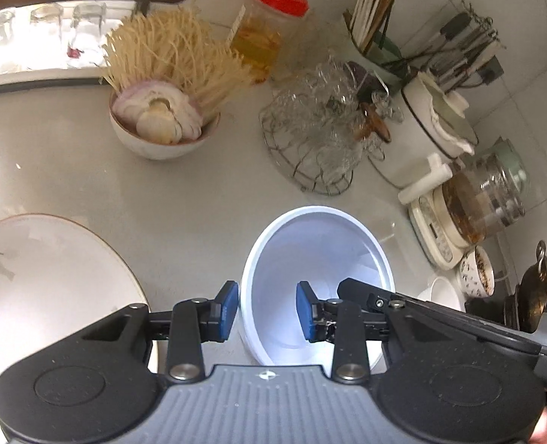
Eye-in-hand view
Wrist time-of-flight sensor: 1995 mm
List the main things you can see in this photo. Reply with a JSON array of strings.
["black gripper", "white cup", "white plate with a brown rim", "small bowl of bulbs", "bundle of thin pale sticks", "wire object", "jar with a red lid"]
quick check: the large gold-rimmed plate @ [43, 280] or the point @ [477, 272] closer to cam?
The large gold-rimmed plate.
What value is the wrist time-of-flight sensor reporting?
The wrist time-of-flight sensor reports 1995 mm.
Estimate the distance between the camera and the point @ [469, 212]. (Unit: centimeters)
Approximately 45.1cm.
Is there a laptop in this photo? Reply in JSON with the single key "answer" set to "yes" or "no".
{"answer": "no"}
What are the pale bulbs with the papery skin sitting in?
A small white bowl
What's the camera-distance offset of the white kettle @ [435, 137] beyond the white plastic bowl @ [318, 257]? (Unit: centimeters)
Approximately 20.4cm.
